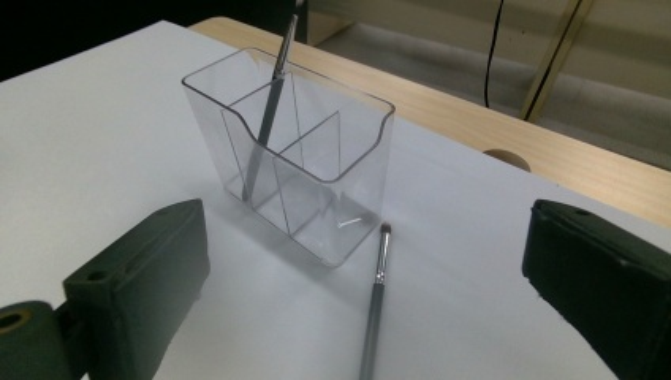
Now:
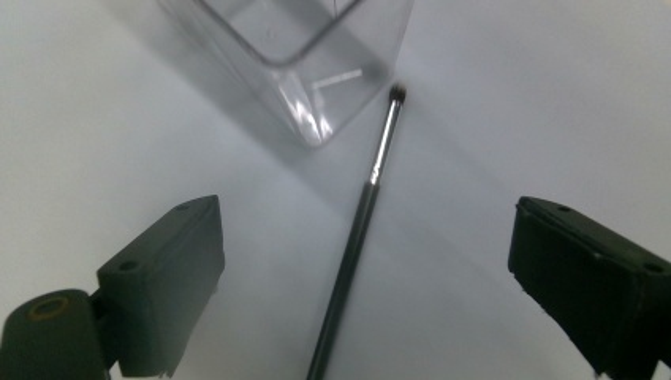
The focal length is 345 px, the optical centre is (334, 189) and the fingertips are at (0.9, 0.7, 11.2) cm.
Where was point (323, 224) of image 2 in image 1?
[346, 317]
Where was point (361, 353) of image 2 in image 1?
out of view
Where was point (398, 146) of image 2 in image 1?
[391, 261]
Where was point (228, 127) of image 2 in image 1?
[272, 258]
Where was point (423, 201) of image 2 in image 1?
[418, 295]
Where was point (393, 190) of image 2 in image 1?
[394, 290]
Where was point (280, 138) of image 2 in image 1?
[309, 263]
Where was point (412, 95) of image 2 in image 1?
[395, 230]
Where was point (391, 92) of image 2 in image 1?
[382, 227]
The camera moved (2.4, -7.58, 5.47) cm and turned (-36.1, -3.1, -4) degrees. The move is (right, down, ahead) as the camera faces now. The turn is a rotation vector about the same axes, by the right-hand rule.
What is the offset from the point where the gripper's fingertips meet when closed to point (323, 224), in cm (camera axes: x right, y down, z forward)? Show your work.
In image 1: (346, 317)
Lens distortion: small
With the camera's turn undone = (346, 317) rotated by (36.1, 3.1, 4) degrees = (364, 93)
Disparity in y = 93 - 224 = -131 px
Pixels from centre = 93 - 189 = -96 px
Depth = (focal length · move down - pixels from centre · move ahead) / disparity = (345 · (-7.58) - (-96) · 5.47) / (-131) = (-2615.1 - (-525.12)) / (-131) = -2089.98 / (-131) = 16.0 cm
Right of the camera = (x - centre x) · depth / focal length = (323 - 334) · 16.0 / 345 = -0.5 cm
Down from the camera = (y - centre y) · depth / focal length = (224 - 189) · 16.0 / 345 = 1.6 cm
From the fingertips = (right, down, depth) - fingertips = (-0.5, 1.6, 16.0) - (0.9, 0.7, 11.2) = (-1.4, 0.9, 4.8) cm
Is that point where the fingertips would close? no
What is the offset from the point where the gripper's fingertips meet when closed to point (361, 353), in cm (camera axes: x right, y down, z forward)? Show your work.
In image 1: out of view, so can't triangulate
Estimated depth ≈ 15.5 cm
Right of the camera = (x - centre x) · depth / focal length = (361 - 334) · 15.5 / 345 = 1.2 cm
Down from the camera = (y - centre y) · depth / focal length = (353 - 189) · 15.5 / 345 = 7.4 cm
From the fingertips = (right, down, depth) - fingertips = (1.2, 7.4, 15.5) - (0.9, 0.7, 11.2) = (0.3, 6.7, 4.3) cm
Is that point where the fingertips would close? no
